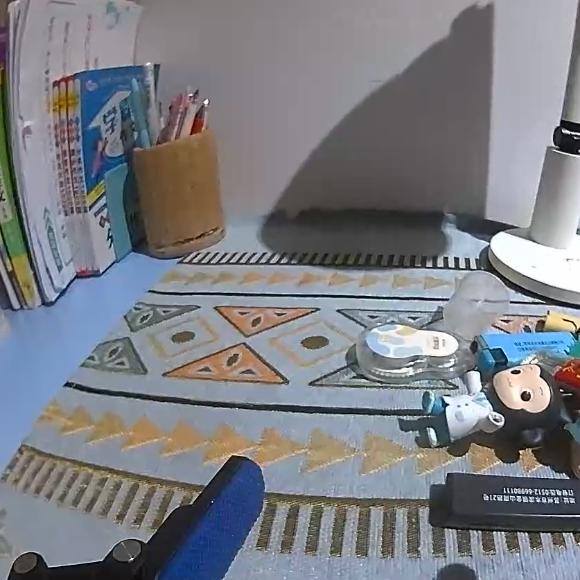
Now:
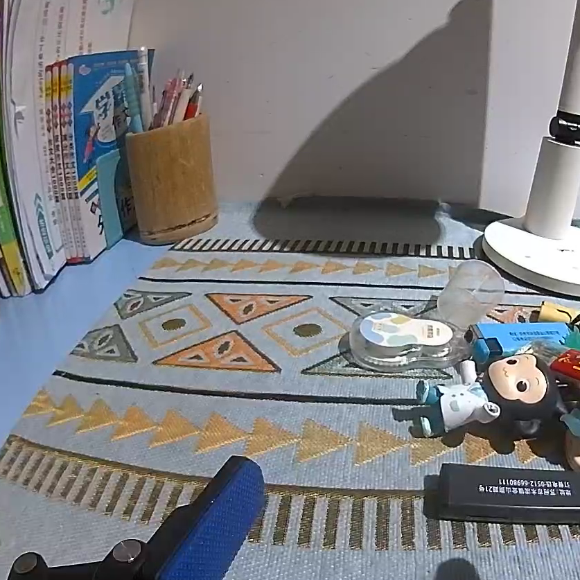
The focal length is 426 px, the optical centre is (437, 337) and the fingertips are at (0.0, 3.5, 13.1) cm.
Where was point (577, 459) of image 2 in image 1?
out of view
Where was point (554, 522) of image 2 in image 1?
[558, 529]
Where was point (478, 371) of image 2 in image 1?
[483, 381]
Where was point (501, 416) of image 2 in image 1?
[506, 425]
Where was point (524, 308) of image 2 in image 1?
[529, 318]
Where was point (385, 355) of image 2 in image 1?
[392, 366]
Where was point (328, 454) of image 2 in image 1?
[334, 464]
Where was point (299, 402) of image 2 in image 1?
[306, 414]
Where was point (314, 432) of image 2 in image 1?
[322, 442]
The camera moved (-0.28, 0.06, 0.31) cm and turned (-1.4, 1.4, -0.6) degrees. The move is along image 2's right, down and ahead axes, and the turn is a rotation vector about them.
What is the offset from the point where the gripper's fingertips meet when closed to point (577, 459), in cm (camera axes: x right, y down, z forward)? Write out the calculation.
Same point in image 1: out of view, so can't triangulate
Depth by eye ≈ 19.0 cm
Right of the camera ≈ 6.7 cm
Down from the camera ≈ 5.8 cm
Offset = (right, down, depth) - fingertips = (6.7, 5.8, 19.0) - (0.0, 3.5, 13.1) = (6.7, 2.3, 5.9) cm
Between the fingers? no
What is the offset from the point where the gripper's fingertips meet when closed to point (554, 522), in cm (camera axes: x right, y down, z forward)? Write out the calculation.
Same point in image 1: (558, 529)
Lens distortion: too large to triangulate
Depth by eye ≈ 16.4 cm
Right of the camera ≈ 4.9 cm
Down from the camera ≈ 7.9 cm
Offset = (right, down, depth) - fingertips = (4.9, 7.9, 16.4) - (0.0, 3.5, 13.1) = (4.9, 4.4, 3.3) cm
Between the fingers? no
